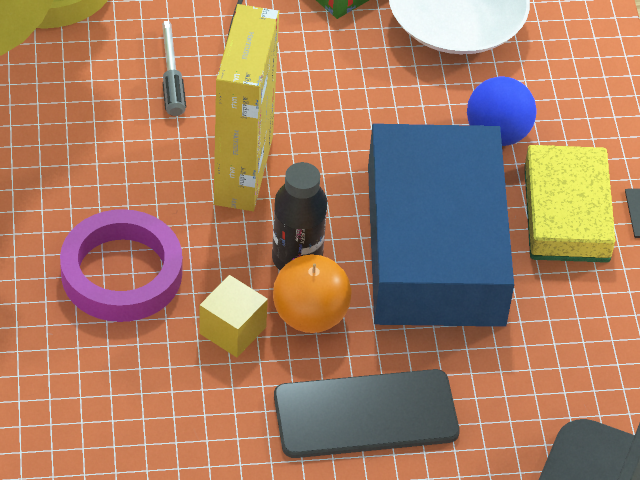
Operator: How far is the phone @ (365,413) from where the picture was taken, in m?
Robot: 1.89 m
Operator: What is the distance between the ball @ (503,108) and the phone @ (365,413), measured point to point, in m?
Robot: 0.34 m
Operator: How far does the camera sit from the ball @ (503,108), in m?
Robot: 2.05 m
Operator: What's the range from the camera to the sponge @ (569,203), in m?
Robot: 2.02 m
